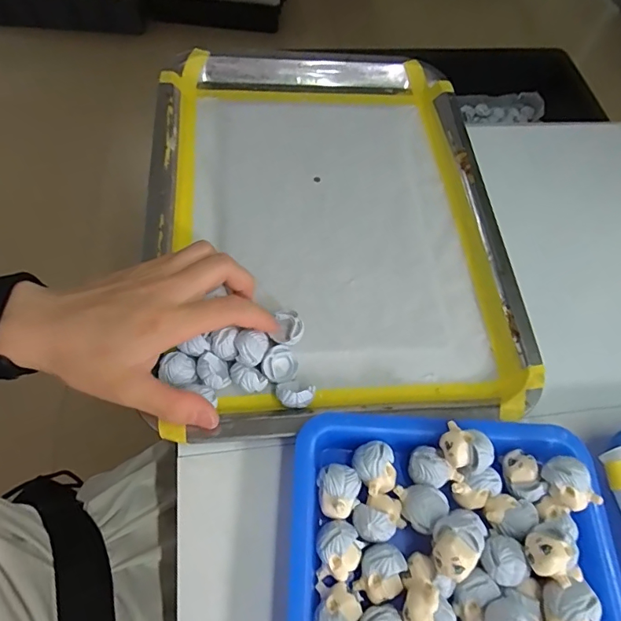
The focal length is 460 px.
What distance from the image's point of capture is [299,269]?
0.339 m

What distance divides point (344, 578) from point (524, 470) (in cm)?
11.9

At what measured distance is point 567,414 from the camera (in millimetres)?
310

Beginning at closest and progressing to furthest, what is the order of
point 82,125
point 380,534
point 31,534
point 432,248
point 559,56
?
1. point 380,534
2. point 31,534
3. point 432,248
4. point 559,56
5. point 82,125

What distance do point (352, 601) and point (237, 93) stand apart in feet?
1.339

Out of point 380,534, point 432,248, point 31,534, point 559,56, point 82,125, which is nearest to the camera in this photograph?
point 380,534

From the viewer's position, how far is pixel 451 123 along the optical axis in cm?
41.4

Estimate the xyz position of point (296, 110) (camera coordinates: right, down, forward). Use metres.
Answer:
(-0.012, -0.181, 0.417)

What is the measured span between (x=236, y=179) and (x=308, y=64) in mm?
150

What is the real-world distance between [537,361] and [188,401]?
0.741ft

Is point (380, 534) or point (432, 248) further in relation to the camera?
point (432, 248)

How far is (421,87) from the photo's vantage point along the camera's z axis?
444 mm

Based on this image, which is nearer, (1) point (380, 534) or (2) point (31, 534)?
(1) point (380, 534)

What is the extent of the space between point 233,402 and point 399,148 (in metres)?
0.269

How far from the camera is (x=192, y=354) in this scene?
0.289 metres

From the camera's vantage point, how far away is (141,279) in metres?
0.272

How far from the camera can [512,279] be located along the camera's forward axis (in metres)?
0.336

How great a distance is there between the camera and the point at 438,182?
0.397 m

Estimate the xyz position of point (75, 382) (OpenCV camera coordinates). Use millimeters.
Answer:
(-131, 40, 255)

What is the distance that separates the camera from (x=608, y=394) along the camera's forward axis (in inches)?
12.69

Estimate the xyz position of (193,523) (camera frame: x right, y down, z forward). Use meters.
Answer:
(-0.065, 0.119, 0.256)

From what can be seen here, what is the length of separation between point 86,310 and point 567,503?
286mm

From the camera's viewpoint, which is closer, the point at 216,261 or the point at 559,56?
the point at 216,261
